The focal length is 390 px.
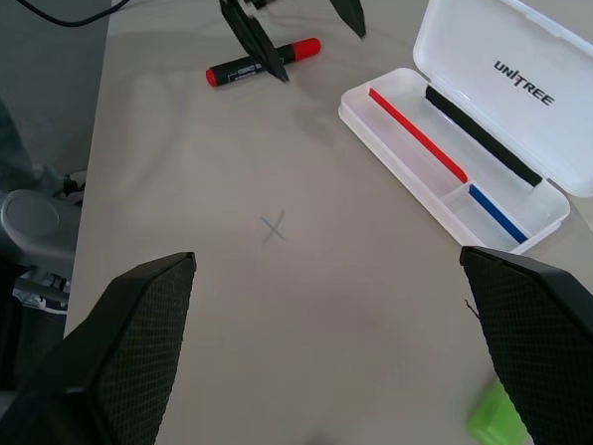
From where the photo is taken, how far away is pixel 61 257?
1.514ft

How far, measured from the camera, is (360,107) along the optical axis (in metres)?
0.380

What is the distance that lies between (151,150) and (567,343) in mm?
355

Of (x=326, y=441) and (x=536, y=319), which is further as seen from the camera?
(x=326, y=441)

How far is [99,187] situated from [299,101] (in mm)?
202

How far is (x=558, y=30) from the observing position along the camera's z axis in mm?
257

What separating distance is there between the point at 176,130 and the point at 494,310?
340 millimetres

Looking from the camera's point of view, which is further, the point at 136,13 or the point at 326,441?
the point at 136,13

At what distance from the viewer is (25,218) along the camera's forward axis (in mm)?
445

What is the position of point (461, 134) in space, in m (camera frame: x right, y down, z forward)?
(0.154, -0.082, 0.368)

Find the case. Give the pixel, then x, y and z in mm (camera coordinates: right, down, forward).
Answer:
(482, 140), at (166, -73, 353)

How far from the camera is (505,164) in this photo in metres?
0.345

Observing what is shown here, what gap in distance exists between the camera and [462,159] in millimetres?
354

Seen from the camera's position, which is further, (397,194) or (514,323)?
(397,194)

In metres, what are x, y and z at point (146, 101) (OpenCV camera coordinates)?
(-0.147, -0.120, 0.387)

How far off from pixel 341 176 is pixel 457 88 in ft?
0.422

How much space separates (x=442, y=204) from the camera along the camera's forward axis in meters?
0.305

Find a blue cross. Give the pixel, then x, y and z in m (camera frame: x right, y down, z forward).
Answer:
[275,229], at (-0.017, 0.005, 0.320)

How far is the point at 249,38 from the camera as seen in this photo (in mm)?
310
